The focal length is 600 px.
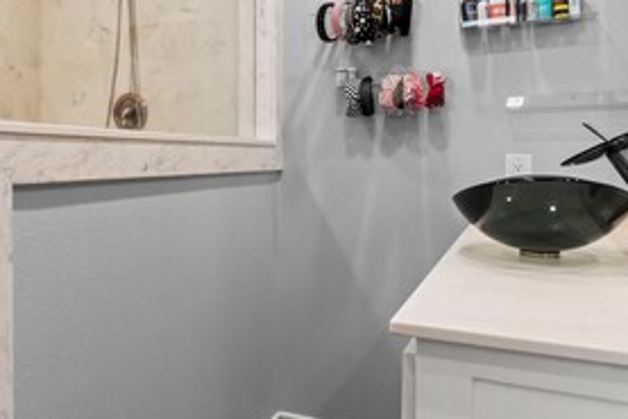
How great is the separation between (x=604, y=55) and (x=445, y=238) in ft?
2.64

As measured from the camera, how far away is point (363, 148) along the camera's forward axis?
98.3 inches

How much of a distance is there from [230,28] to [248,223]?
76 centimetres

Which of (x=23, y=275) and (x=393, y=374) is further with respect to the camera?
(x=393, y=374)

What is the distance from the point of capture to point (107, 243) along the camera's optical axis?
1.37 m

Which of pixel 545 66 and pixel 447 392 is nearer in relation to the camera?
pixel 447 392

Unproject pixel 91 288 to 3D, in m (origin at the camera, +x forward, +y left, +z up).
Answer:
(1.32, 0.52, -0.19)

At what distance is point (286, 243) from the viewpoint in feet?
8.51

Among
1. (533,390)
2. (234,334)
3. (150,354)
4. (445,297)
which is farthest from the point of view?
(234,334)

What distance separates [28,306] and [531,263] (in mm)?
1135

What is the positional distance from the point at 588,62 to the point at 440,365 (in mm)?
1690

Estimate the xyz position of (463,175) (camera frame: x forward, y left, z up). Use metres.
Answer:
(2.42, -0.51, 0.13)

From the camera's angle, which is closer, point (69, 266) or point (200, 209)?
point (69, 266)

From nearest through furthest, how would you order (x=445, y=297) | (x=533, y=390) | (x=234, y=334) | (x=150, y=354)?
(x=533, y=390) → (x=445, y=297) → (x=150, y=354) → (x=234, y=334)

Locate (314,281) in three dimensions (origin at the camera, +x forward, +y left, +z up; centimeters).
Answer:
(258, 3, -30)

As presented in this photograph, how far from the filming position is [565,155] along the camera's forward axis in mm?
2352

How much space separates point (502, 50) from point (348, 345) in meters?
1.26

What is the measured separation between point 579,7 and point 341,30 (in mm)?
773

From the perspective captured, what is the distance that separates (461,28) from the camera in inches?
93.4

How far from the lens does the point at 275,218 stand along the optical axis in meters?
2.54

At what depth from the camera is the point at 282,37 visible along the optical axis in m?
2.51

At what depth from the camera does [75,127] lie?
123 centimetres

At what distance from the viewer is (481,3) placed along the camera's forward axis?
2306mm
